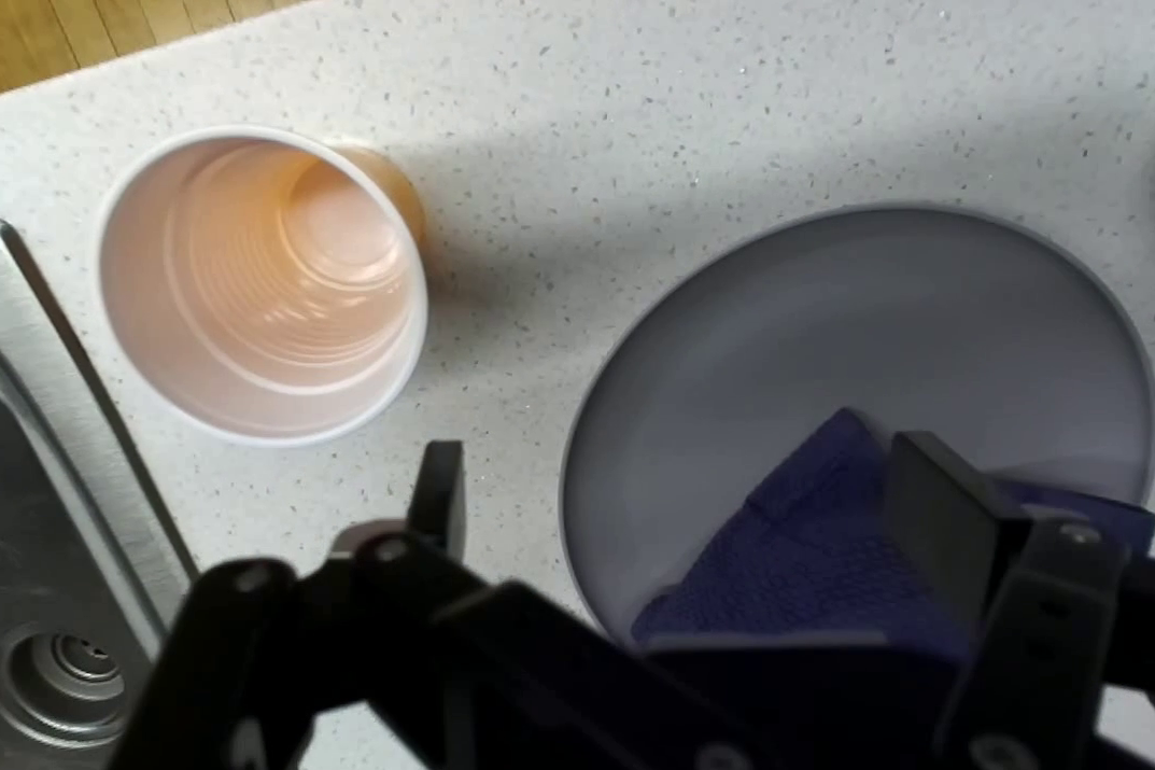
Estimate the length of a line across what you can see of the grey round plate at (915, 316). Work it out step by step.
Physical size ≈ 24.6 cm
Edges: (563, 473), (1127, 319)
Apparent size = √((1127 − 563)² + (473 − 319)²) = 585 px
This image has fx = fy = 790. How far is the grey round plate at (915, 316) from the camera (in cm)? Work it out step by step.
Depth = focal length × physical size / apparent size = 790 × 24.6 / 585 = 33.2 cm
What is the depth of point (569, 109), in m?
0.310
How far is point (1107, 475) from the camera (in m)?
0.358
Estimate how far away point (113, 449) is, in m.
0.364
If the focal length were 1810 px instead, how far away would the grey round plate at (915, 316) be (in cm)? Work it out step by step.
Depth = focal length × physical size / apparent size = 1810 × 24.6 / 585 = 76.1 cm
